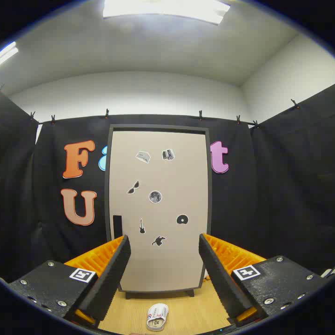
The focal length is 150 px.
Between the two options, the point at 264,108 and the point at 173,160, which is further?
the point at 264,108

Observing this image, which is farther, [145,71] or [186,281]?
[145,71]

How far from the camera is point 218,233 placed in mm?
988

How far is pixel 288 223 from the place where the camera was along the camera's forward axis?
78.0 cm

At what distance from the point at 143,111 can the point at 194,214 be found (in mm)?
1286

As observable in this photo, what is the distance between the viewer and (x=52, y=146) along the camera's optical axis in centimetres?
98.4

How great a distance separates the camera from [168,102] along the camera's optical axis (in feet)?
4.97

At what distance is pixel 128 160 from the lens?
0.53 meters

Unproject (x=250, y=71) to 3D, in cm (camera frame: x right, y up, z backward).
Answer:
(122.4, 163.5, -154.8)

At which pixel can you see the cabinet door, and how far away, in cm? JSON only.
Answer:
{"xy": [158, 209], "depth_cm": 49.6}

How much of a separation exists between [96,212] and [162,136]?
741mm

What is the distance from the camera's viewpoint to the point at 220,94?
68.18 inches

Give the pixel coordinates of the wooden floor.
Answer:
[189,312]

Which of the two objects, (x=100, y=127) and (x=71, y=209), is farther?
(x=100, y=127)

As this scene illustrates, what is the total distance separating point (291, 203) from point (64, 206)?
1.64m

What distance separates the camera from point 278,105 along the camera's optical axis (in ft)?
4.14

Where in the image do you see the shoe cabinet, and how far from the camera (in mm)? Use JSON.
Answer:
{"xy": [110, 186], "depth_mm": 502}

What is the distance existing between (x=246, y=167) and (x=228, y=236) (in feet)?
2.14

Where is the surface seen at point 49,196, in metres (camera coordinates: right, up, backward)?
(-0.889, -0.239, -0.871)

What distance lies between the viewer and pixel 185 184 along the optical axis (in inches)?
20.69
